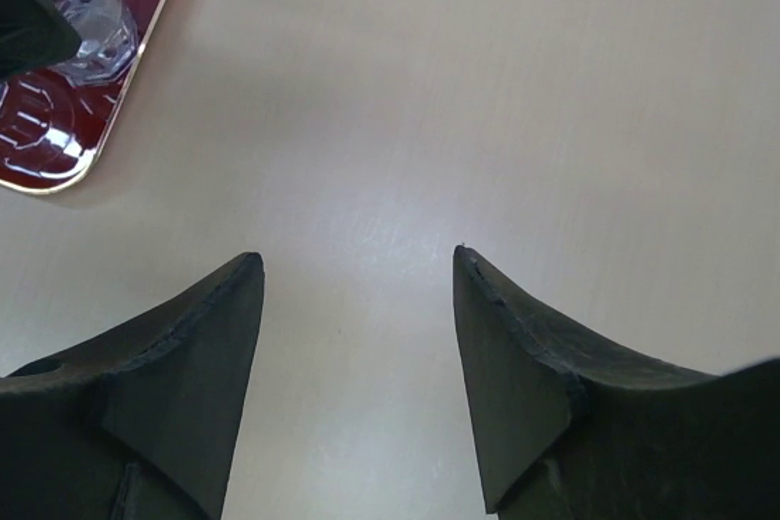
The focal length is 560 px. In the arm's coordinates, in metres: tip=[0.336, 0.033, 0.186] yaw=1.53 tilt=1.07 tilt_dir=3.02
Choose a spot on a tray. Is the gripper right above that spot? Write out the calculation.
Tray: pixel (45, 138)
Spot straight below the gripper: (330, 281)
Error right in the image ≈ -0.150 m
Error up in the image ≈ 0.075 m
Image right, in the arm's axes = (cos(yaw), sin(yaw)) = (cos(1.53), sin(1.53)) = (0.041, 0.999)
Image up, in the arm's axes = (-sin(yaw), cos(yaw)) = (-0.999, 0.041)
Move = error right * image right + error up * image up = -0.150 * (0.041, 0.999) + 0.075 * (-0.999, 0.041) = (-0.081, -0.147) m
Goal = tip + move = (0.336, 0.033) + (-0.081, -0.147) = (0.255, -0.114) m
Distance to move = sqrt((-0.081)^2 + (-0.147)^2) = 0.168 m
Lined up (within 0.02 m)? 0.168 >= 0.02, so no
